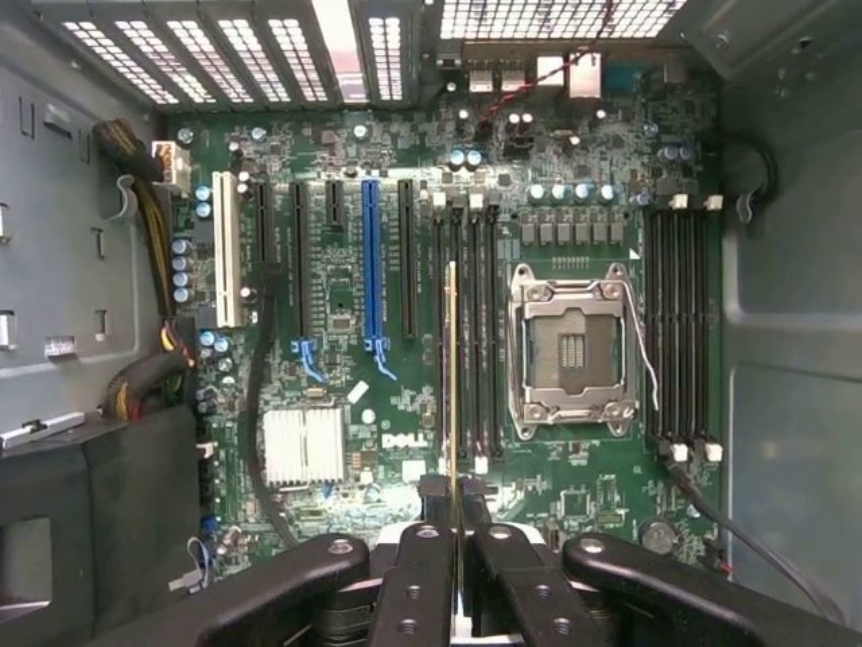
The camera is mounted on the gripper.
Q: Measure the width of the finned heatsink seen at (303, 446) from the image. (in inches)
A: approximately 1.8in
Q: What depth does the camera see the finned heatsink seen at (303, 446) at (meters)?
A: approximately 0.304m
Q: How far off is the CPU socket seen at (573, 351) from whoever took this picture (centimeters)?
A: approximately 31.1cm
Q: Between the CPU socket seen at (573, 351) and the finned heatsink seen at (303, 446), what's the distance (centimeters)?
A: approximately 16.6cm
